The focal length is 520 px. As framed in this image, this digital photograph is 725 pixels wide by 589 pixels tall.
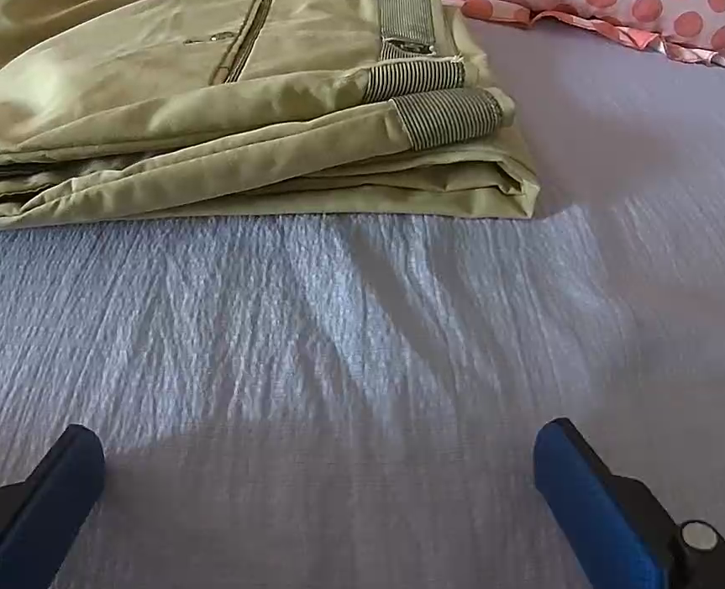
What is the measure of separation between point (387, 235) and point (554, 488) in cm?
9.4

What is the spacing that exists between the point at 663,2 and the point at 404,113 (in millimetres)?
328

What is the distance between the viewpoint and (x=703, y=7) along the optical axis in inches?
11.91

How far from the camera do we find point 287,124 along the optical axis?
0.146 metres

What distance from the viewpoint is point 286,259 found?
15.5 centimetres

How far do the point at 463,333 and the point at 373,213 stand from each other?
0.054 metres

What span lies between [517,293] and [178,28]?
0.215 meters

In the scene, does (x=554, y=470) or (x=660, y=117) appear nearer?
(x=554, y=470)

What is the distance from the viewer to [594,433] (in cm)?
12.1

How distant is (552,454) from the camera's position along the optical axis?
103 mm

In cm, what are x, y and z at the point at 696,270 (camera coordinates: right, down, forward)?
(12.6, -0.8, 16.5)

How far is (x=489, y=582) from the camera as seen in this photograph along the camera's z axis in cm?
9.6

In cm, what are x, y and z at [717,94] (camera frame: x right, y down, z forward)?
(26.9, -14.5, 29.6)

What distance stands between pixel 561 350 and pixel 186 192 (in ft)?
0.390

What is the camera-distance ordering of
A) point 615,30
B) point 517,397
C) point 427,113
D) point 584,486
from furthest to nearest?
point 615,30
point 427,113
point 517,397
point 584,486

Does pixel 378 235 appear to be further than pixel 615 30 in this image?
No

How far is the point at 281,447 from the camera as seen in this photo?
11.5 centimetres

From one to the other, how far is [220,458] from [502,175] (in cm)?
13.0

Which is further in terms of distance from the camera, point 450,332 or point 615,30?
point 615,30

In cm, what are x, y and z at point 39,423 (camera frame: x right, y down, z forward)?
(-8.3, 3.4, 11.1)

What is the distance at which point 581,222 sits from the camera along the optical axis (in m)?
0.177

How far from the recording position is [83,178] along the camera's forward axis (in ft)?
0.454

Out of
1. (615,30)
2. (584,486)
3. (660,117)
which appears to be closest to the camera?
(584,486)
